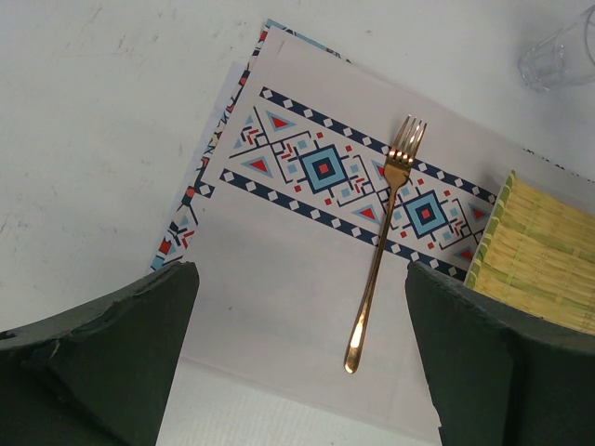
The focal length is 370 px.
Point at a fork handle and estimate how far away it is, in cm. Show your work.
Pixel: (358, 334)
Edge pixels: (349, 371), (391, 190)
Size in the image = sqrt((391 - 349)**2 + (371 - 190)**2) = 186 px
Real size ~ 15.1 cm
Depth = focal length * real size / size in the image = 370 * 15.1 / 186 = 30.0 cm
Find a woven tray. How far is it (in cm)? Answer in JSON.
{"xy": [534, 262], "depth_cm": 31.2}
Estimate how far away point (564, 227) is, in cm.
31.6
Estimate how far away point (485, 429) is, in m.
0.085
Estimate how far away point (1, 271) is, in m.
0.239
